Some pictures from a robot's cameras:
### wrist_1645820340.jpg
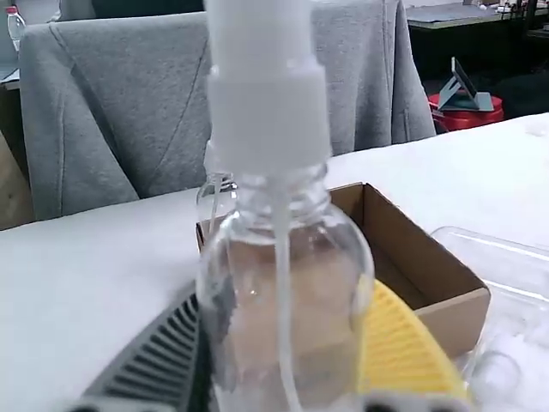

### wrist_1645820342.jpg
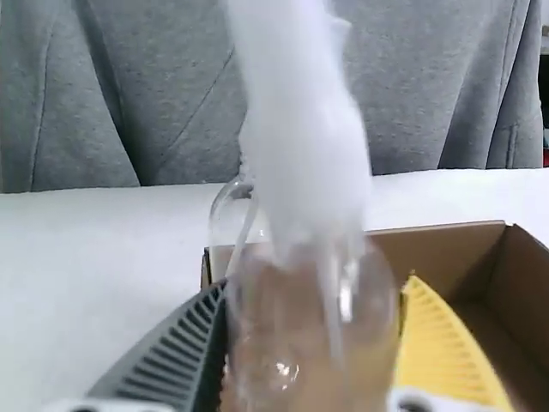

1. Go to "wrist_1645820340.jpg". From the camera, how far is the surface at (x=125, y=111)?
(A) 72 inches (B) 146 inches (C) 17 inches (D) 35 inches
C
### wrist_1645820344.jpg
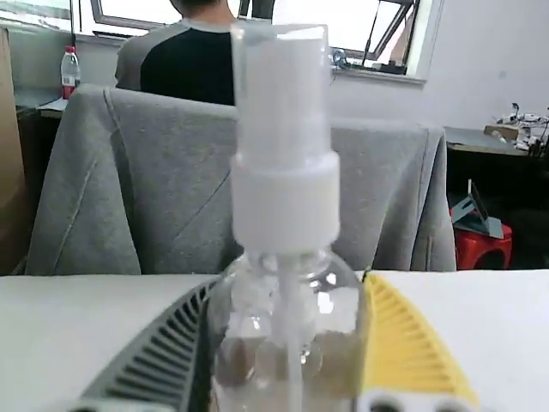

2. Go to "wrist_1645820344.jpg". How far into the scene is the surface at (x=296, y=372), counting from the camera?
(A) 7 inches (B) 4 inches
B
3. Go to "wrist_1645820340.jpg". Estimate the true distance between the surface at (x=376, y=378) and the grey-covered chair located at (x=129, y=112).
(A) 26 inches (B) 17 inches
B
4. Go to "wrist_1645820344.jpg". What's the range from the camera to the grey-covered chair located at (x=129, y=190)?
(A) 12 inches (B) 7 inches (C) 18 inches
C
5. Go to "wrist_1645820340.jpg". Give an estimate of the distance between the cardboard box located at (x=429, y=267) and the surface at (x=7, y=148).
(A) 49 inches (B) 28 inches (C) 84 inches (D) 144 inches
A
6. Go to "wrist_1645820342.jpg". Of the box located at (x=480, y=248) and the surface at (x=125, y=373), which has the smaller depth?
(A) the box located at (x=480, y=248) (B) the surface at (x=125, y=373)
B
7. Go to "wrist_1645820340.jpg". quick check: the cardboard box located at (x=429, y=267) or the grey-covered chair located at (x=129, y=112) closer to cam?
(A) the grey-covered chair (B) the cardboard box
B
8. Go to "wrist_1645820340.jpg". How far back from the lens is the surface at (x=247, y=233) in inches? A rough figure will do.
3 inches
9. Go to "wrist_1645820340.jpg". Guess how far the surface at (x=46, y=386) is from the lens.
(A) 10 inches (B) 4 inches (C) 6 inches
A
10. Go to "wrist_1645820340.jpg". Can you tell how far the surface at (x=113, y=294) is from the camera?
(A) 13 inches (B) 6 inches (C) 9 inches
A
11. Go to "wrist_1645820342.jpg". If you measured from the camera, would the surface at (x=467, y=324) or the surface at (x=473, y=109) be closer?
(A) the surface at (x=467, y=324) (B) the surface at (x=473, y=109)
A
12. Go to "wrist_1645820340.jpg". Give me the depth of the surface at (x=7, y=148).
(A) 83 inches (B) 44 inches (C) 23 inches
B
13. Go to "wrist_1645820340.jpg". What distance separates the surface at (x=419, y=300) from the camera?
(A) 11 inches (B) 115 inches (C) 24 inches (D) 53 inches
A
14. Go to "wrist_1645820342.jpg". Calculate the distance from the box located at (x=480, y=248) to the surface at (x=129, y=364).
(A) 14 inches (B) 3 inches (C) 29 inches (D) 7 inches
D
